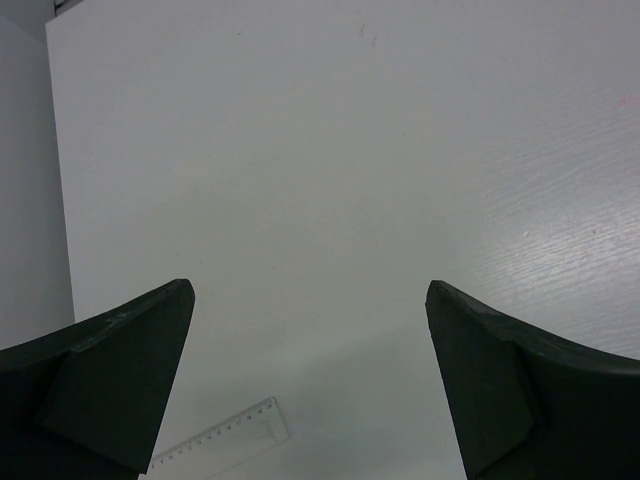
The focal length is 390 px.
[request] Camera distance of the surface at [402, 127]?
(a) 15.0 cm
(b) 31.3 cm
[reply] b
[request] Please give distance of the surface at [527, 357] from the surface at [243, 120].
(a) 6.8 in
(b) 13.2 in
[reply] b
